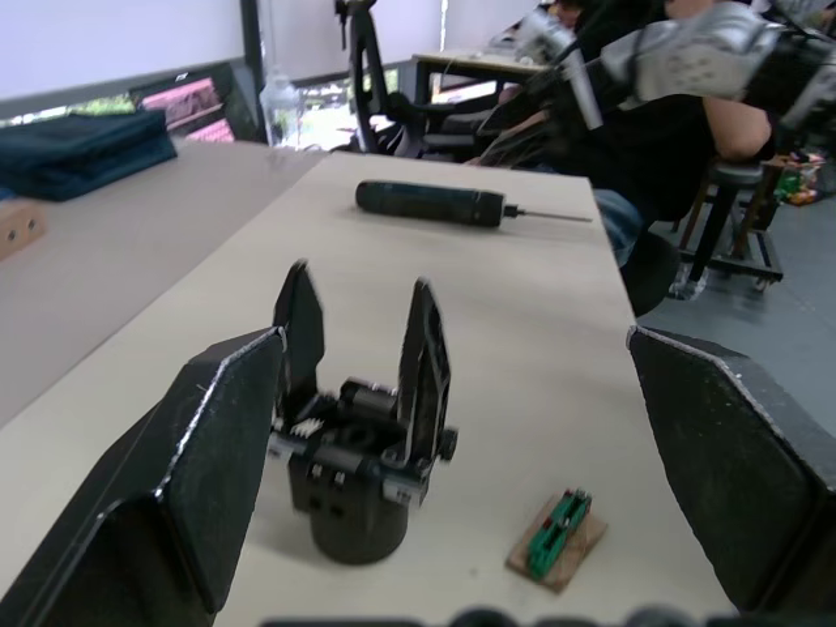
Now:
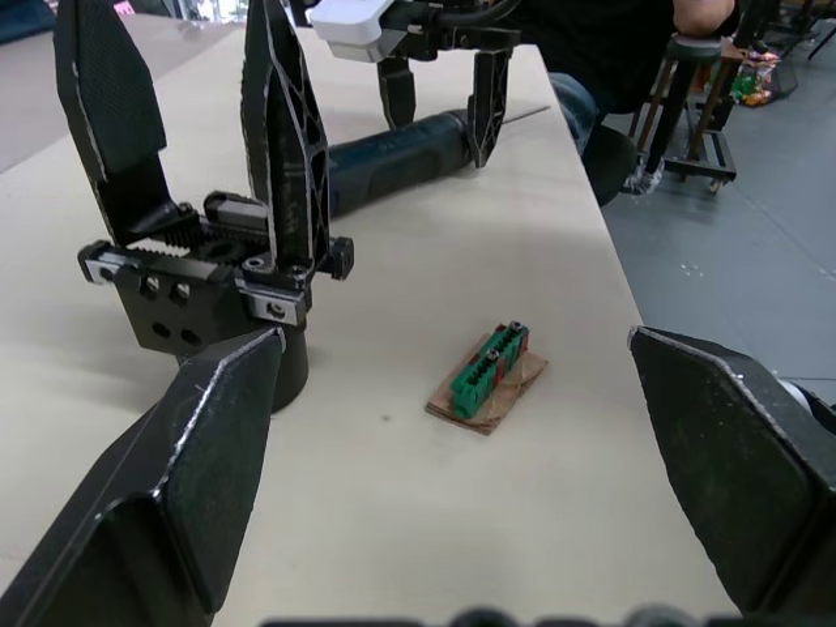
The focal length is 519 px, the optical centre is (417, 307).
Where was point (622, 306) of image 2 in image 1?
hidden
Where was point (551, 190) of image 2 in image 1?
[606, 343]
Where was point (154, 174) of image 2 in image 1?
[312, 378]
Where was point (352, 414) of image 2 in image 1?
[445, 566]
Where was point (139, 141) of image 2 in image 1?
[310, 361]
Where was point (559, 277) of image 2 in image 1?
[615, 437]
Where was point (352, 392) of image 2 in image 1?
[444, 545]
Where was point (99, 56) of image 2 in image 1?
[298, 315]
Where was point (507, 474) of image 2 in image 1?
out of view
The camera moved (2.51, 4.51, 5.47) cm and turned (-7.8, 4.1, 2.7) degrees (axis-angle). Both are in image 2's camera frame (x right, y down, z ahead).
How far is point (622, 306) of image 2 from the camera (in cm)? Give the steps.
In image 1: hidden, so can't triangulate
Depth ≈ 25.2 cm
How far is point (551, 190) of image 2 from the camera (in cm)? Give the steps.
In image 1: (606, 343)
Lens distortion: small
With the camera's turn undone = (606, 343) rotated by (7.8, -4.1, -2.7) degrees = (565, 264)
Parallax in y = 264 - 190 = 74 px
Pixels from centre = 264 - 307 = -43 px
Depth = (focal length × move down - pixels from centre × move ahead) / parallax = (519 × 4.51 - (-43) × 5.47) / 74 = (2340.69 - (-235.21)) / 74 = 2575.9 / 74 = 34.8 cm
